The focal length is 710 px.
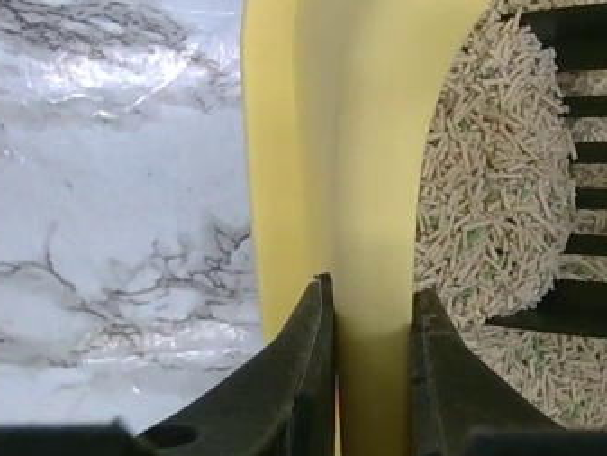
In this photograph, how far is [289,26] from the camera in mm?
181

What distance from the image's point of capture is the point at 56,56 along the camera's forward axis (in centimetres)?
27.7

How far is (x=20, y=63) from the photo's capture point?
10.96 inches

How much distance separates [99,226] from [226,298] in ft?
0.183

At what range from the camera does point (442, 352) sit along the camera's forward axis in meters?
0.101

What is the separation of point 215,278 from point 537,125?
0.453 ft

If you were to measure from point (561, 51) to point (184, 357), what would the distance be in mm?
188

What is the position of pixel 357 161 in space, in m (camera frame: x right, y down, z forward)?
(0.009, -0.011, 0.119)

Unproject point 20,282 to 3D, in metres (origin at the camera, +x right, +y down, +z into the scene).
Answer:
(-0.108, 0.021, 0.293)

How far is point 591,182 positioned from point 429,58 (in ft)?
0.495

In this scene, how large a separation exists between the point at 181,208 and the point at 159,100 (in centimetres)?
4.2

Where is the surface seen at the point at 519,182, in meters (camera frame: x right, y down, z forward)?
(0.076, -0.016, 0.241)

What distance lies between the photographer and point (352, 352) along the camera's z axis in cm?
12.2

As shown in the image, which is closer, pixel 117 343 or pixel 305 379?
pixel 305 379

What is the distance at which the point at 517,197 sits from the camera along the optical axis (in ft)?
0.792

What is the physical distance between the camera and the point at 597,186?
0.779 ft

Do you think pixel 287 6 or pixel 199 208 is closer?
pixel 287 6

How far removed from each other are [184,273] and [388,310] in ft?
0.589

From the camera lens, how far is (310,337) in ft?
0.366

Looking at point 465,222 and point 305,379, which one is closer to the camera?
point 305,379

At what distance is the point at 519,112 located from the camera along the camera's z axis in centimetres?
23.9

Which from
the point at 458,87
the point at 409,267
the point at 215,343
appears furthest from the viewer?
the point at 215,343

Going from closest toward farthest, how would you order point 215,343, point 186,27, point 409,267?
1. point 409,267
2. point 186,27
3. point 215,343
